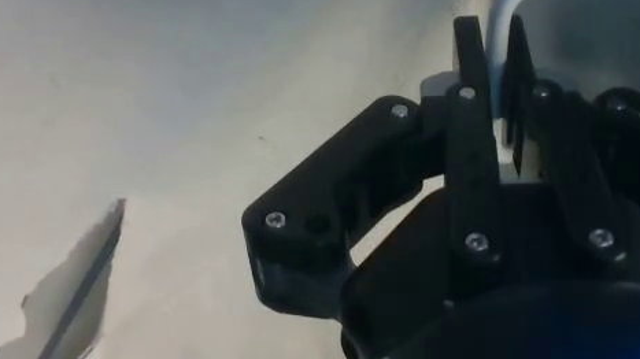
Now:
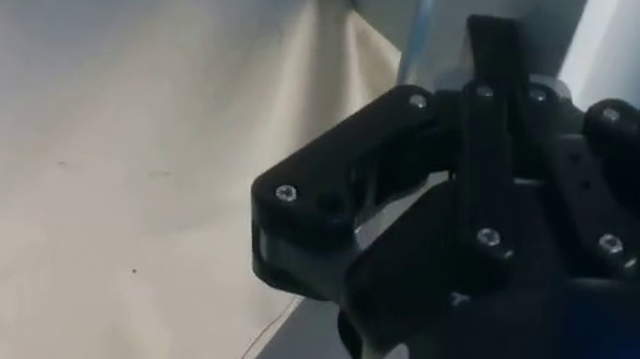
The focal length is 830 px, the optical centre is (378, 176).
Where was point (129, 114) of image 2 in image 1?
[315, 92]
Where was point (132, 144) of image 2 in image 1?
[320, 120]
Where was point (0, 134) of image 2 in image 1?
[205, 111]
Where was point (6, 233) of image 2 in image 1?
[215, 201]
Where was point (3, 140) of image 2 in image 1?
[208, 116]
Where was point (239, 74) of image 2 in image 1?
[415, 51]
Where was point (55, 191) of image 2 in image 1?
[255, 163]
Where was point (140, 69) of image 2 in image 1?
[322, 49]
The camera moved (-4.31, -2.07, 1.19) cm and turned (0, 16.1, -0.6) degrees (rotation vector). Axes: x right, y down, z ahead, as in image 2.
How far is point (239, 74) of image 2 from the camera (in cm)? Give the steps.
Same point in image 1: (415, 51)
Lens distortion: small
Without the rotation = (415, 51) rotated by (0, -16.1, 0.6) degrees = (179, 47)
Parallax in x = 179 − 239 = -60 px
Pixels from centre = 179 − 378 = -199 px
Depth = (focal length × move right − pixels from centre × move ahead) ÷ parallax = (830 × (-4.31) − (-199) × 1.19) ÷ (-60) = (-3577.3 − (-236.81)) ÷ (-60) = -3340.49 ÷ (-60) = 55.7 cm
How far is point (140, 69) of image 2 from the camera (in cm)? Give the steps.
Same point in image 1: (322, 49)
Lens distortion: small
Without the rotation = (322, 49) rotated by (0, -16.1, 0.6) degrees = (78, 39)
Parallax in x = 78 − 140 = -62 px
Pixels from centre = 78 − 378 = -300 px
Depth = (focal length × move right − pixels from centre × move ahead) ÷ parallax = (830 × (-4.31) − (-300) × 1.19) ÷ (-62) = (-3577.3 − (-357)) ÷ (-62) = -3220.3 ÷ (-62) = 51.9 cm
